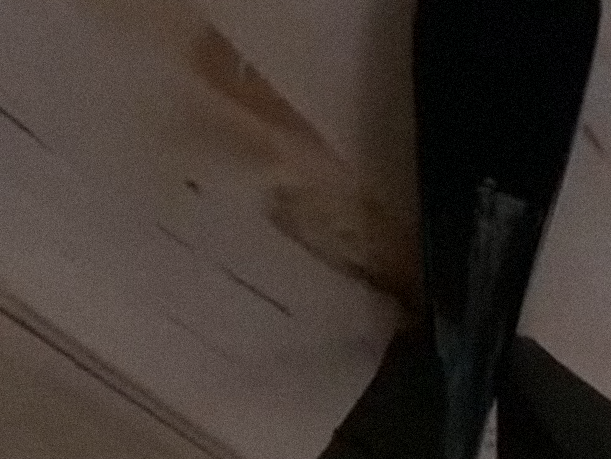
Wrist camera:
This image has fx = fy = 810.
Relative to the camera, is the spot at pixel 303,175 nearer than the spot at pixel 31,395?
Yes.
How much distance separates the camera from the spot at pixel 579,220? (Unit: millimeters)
92
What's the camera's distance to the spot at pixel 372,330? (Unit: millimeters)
105
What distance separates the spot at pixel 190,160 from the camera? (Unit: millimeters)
95
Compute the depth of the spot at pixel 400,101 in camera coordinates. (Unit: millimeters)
88
